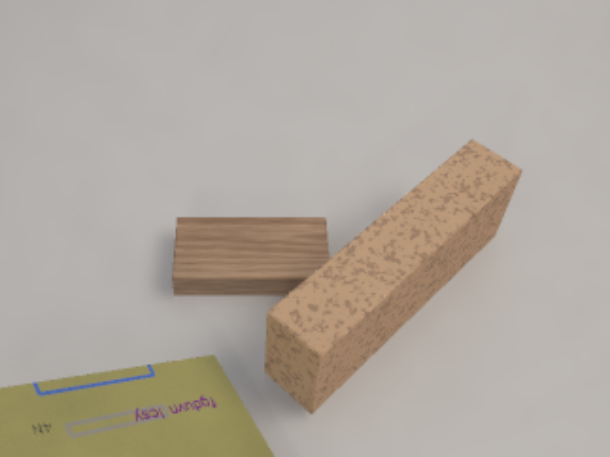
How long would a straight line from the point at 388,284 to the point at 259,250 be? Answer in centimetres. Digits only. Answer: 7.8
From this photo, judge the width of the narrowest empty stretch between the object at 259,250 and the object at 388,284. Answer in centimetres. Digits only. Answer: 0.7
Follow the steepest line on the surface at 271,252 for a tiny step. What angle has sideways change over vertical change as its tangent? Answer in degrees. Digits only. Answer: 90
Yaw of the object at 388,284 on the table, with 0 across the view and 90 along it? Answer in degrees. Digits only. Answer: 47
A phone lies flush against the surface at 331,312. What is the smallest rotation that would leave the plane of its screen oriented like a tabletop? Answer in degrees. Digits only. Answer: 0
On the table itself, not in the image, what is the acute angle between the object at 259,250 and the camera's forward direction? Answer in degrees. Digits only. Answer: 83
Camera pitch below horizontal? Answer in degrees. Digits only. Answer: 51
